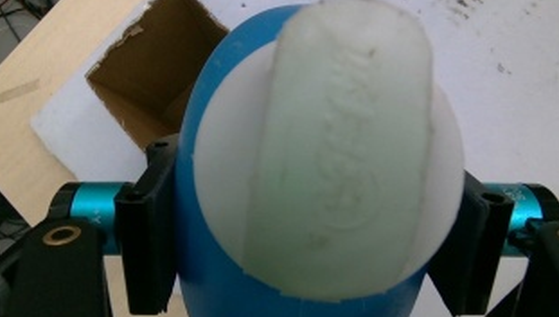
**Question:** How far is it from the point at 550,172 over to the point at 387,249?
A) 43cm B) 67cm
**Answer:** A

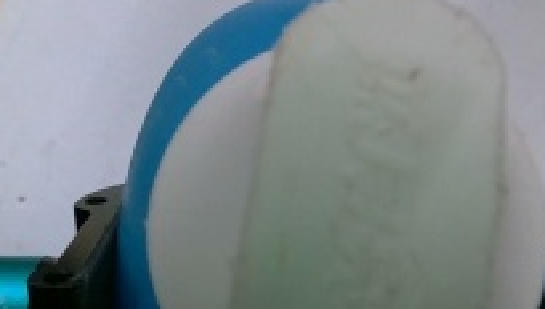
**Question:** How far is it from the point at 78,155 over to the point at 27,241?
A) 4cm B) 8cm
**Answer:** B

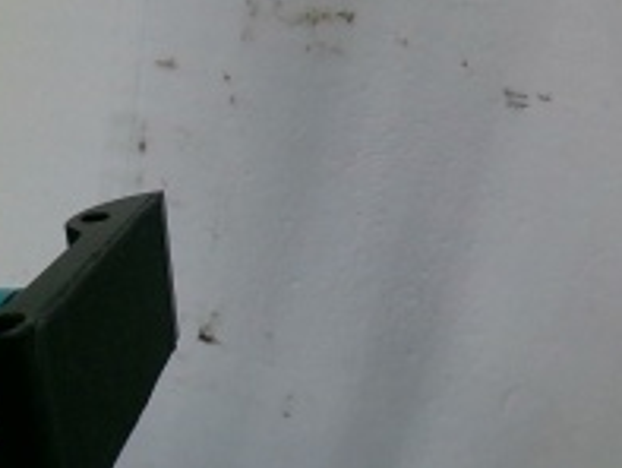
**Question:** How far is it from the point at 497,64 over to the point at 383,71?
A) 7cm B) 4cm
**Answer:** B

